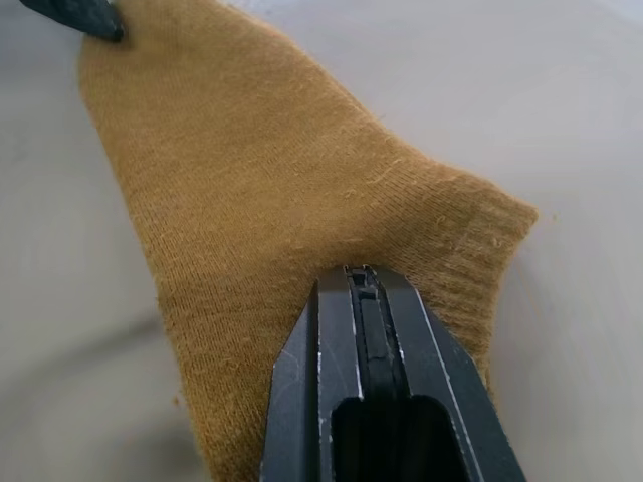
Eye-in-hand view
Q: Estimate the distance between the camera and the spot at (255, 39).
A: 13.7 cm, roughly.
Q: Estimate the distance between the camera and the spot at (168, 338).
A: 8.8 cm, roughly.
Q: Estimate the distance between the camera and the spot at (301, 335).
A: 6.9 cm, roughly.
Q: Estimate the distance between the camera and the spot at (187, 385).
A: 8.0 cm, roughly.
Q: Estimate the distance between the camera and the spot at (243, 215).
A: 10.6 cm, roughly.
Q: Estimate the distance between the camera and the spot at (172, 143).
A: 12.3 cm, roughly.
Q: i need the depth for the spot at (449, 367)
A: 6.2 cm, roughly.
